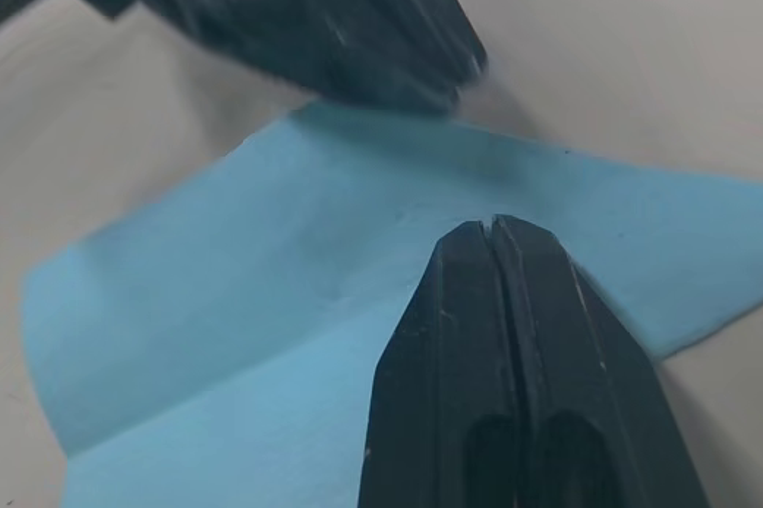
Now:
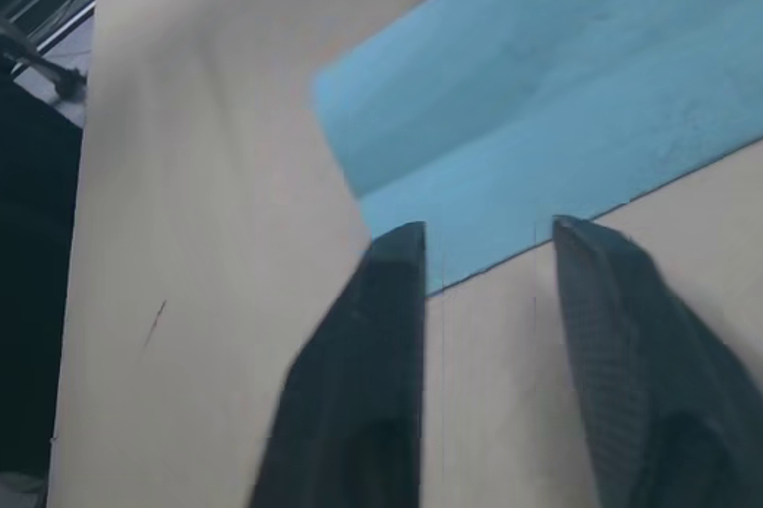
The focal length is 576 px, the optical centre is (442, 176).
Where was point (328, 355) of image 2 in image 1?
on the gripper
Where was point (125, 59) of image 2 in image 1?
out of view
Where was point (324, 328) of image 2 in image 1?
on the gripper
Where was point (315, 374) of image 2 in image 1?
on the gripper
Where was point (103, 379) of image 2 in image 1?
out of view
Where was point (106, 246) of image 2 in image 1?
out of view
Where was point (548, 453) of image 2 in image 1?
out of view
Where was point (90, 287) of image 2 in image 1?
out of view
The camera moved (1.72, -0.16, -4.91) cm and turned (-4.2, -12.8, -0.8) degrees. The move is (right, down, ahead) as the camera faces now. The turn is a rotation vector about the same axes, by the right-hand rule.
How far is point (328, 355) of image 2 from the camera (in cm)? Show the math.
In image 1: it moves with the camera, so can't triangulate
Depth by eye ≈ 6.7 cm
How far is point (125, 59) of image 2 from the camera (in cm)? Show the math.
In image 1: out of view, so can't triangulate
Depth by eye ≈ 29.8 cm
